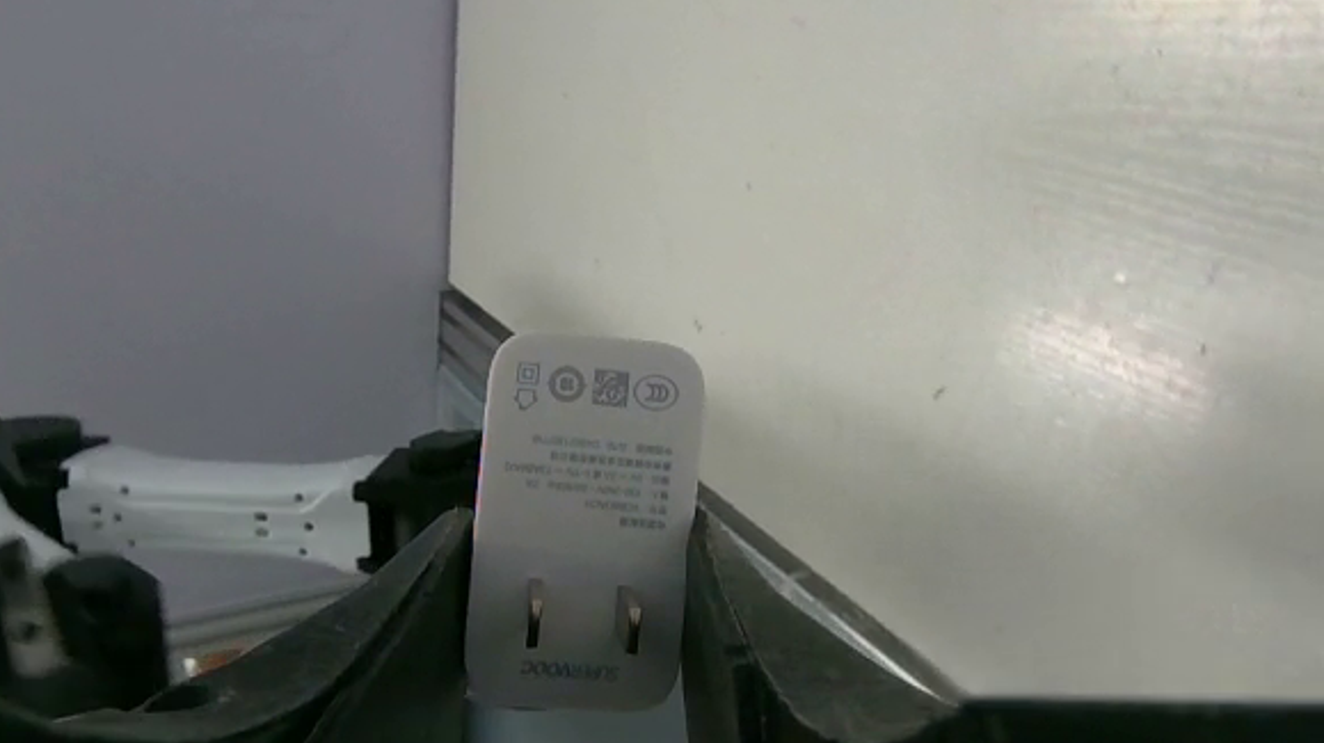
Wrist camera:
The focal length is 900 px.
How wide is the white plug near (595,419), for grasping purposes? The white plug near (595,419) is approximately 3.0 cm in width.
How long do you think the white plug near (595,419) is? Measured end to end, the white plug near (595,419) is approximately 5.3 cm.
